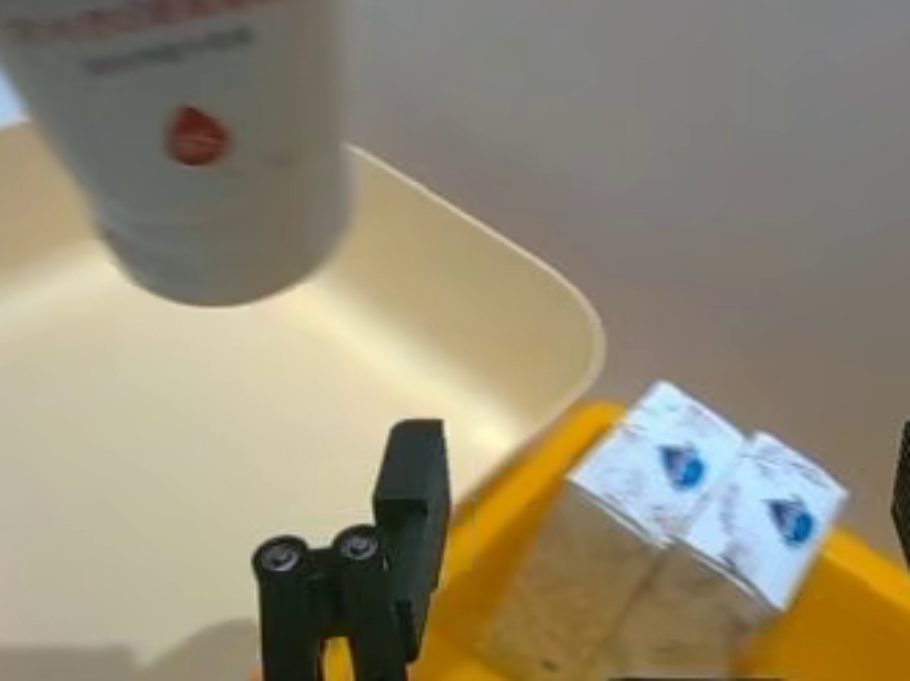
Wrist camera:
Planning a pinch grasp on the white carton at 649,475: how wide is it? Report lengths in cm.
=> 3.5 centimetres
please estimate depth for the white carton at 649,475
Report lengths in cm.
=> 32.7 centimetres
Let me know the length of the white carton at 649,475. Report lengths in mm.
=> 115 millimetres
